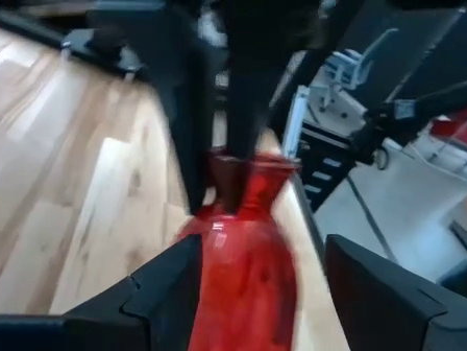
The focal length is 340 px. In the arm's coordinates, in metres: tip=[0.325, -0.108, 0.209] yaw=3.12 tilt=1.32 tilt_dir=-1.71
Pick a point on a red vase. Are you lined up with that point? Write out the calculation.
Red vase: pixel (246, 311)
Going straight down, the gripper lands at: (237, 293)
Error right in the image ≈ 0.006 m
Error up in the image ≈ -0.002 m
Image right, in the arm's axes = (cos(yaw), sin(yaw)) = (cos(3.12), sin(3.12)) = (-1.000, 0.022)
Image up, in the arm's axes = (-sin(yaw), cos(yaw)) = (-0.022, -1.000)
Move = error right × image right + error up × image up = 0.006 × (-1.000, 0.022) + (-0.002) × (-0.022, -1.000) = (-0.006, 0.002) m
Target = tip + move = (0.325, -0.108) + (-0.006, 0.002) = (0.319, -0.106) m
Distance to move = √((-0.006)² + 0.002²) = 0.006 m
Lined up (within 0.02 m)? 0.006 < 0.02, so yes
